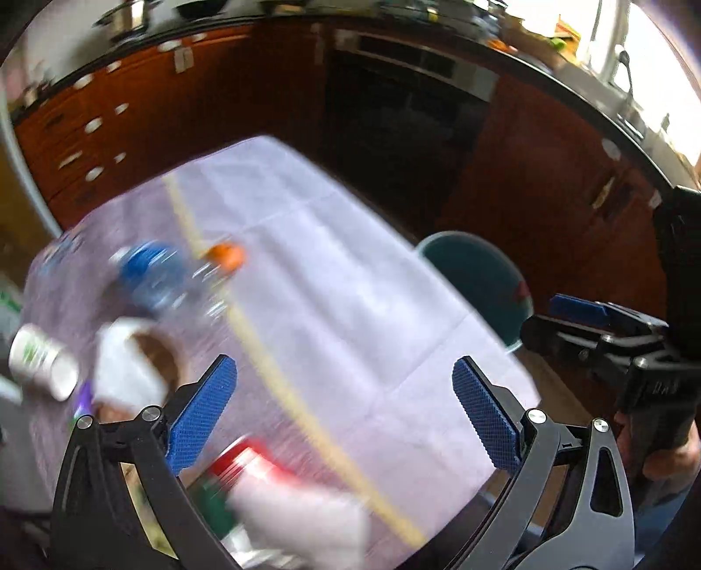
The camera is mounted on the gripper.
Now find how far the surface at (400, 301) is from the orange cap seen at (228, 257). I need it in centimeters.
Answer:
~19.6 cm
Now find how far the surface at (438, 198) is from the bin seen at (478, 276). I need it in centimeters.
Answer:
~38.5 cm
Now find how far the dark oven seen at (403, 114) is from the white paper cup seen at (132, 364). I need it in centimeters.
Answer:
~86.1 cm
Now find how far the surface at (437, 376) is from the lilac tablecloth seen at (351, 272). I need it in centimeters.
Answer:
~14.7 cm
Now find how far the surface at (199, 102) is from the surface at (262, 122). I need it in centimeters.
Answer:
~40.7 cm
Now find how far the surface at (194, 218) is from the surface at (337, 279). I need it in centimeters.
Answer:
~22.2 cm
